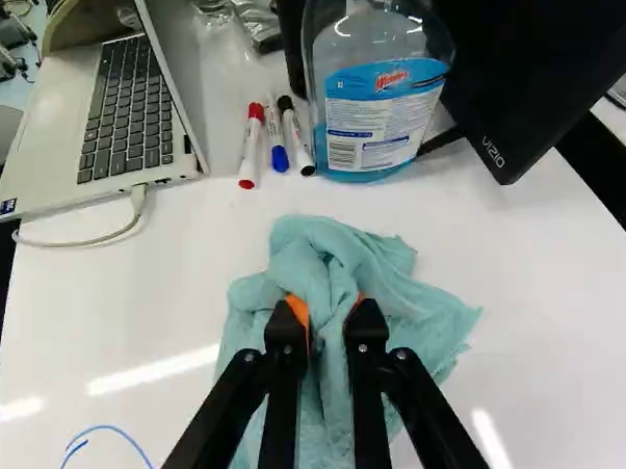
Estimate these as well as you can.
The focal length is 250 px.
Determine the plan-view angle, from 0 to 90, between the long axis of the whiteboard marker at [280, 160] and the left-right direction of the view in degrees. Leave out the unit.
80
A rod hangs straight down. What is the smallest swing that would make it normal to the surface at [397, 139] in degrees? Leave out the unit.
88
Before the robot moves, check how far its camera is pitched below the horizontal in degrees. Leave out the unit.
63
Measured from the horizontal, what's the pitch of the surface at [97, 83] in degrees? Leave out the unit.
1
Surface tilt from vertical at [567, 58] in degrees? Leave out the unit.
0
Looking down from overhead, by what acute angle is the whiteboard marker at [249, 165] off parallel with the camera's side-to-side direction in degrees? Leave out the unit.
89
